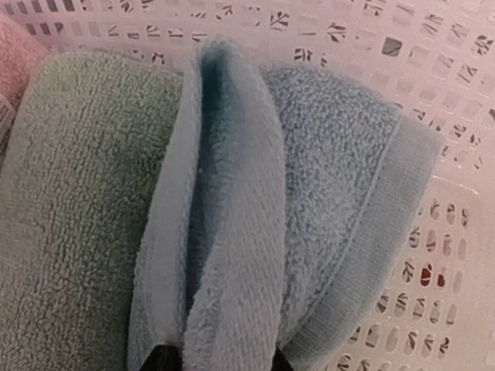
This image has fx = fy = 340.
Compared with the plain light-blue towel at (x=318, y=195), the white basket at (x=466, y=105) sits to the right in the photo.
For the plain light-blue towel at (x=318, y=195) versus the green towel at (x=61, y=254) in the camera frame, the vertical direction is up.
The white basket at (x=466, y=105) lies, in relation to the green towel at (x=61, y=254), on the right side of it in the image.
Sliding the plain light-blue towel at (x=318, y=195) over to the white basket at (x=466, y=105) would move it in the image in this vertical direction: up.
